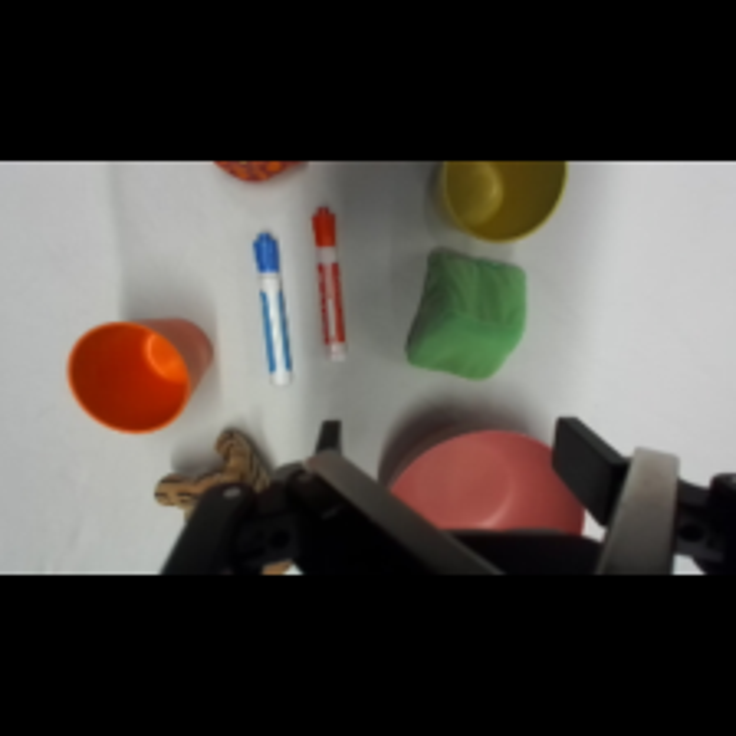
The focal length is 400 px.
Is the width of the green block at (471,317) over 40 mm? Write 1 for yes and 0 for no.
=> 1
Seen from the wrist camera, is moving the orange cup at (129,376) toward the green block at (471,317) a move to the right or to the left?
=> Right.
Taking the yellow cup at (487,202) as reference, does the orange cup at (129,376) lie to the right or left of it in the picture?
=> Left.
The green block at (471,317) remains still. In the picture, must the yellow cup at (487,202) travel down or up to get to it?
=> Down.
